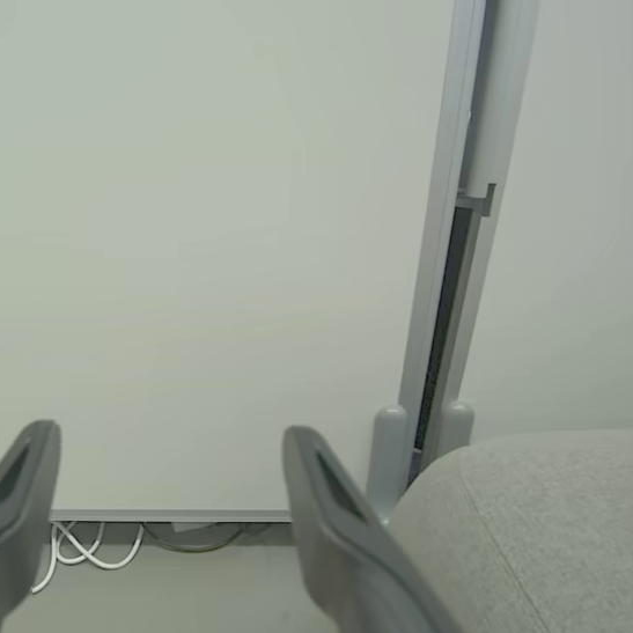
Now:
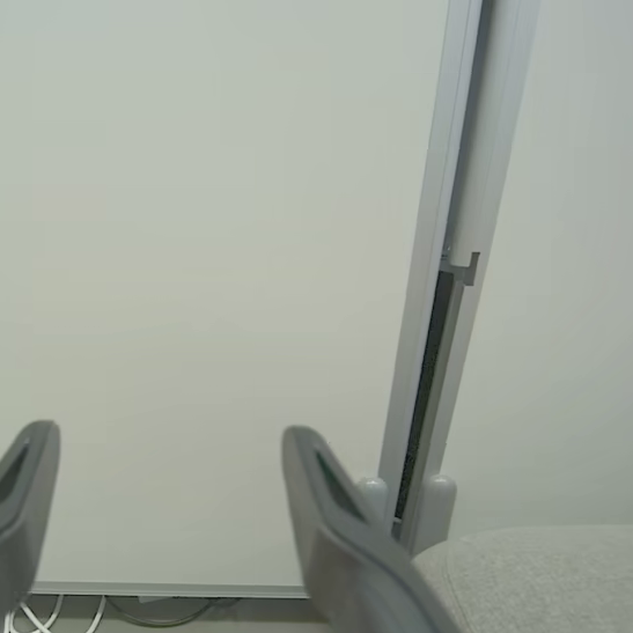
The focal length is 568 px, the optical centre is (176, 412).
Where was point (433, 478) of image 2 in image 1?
[451, 406]
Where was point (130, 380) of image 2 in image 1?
[162, 318]
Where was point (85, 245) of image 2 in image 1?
[117, 189]
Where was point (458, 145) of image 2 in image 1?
[474, 77]
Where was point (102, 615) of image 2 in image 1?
[141, 541]
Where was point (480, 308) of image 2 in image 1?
[496, 238]
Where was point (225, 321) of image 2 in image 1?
[251, 258]
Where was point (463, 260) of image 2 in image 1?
[479, 192]
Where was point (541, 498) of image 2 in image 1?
[556, 423]
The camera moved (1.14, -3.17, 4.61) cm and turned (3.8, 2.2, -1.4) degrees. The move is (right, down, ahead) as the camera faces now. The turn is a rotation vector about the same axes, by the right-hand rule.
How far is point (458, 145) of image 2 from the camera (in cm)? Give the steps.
Match in image 1: (474, 77)
Lens distortion: too large to triangulate
Estimated depth ≈ 53.4 cm
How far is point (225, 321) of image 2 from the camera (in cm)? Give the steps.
Match in image 1: (251, 258)
Lens distortion: small
Without the rotation = (251, 258) rotated by (-3.8, -2.2, 1.4) degrees = (231, 300)
Shift in y = 300 − 321 = -21 px
Pixels from centre = 300 − 412 = -112 px
Depth = (focal length × move down − pixels from centre × move ahead) / shift = (568 × (-3.17) − (-112) × 4.61) / (-21) = (-1800.56 − (-516.32)) / (-21) = -1284.24 / (-21) = 61.2 cm
